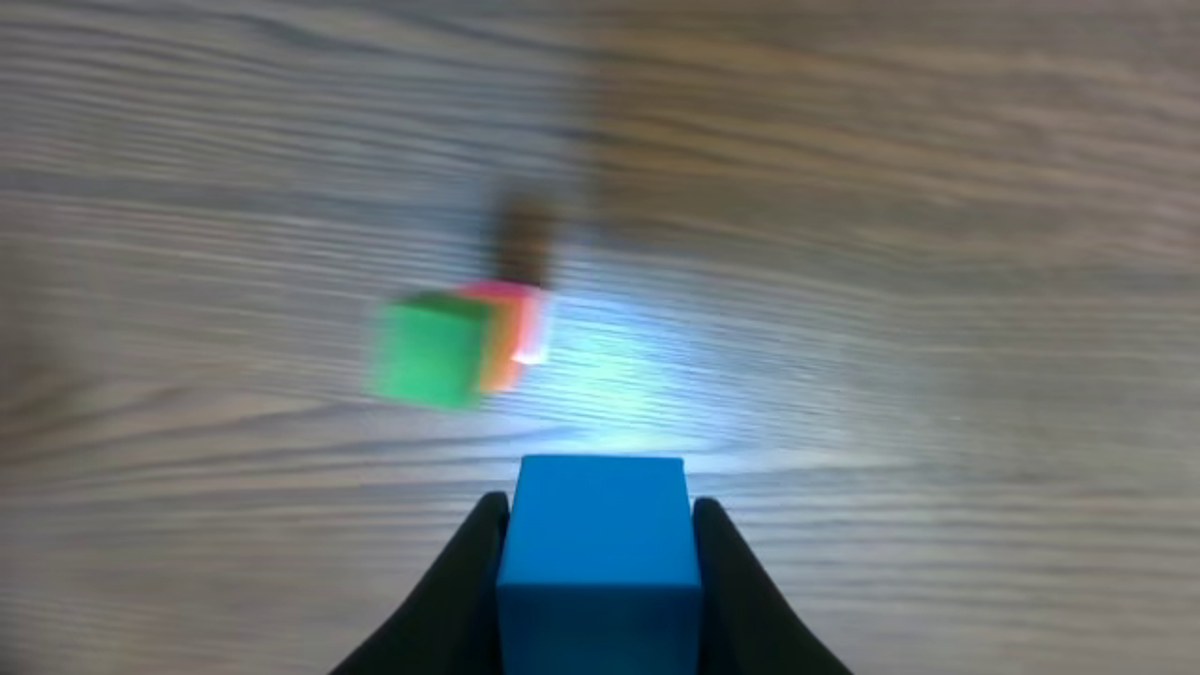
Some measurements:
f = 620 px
<question>What width must the gripper clear to close on the green cube in centimetres?</question>
<answer>2.8 cm.</answer>
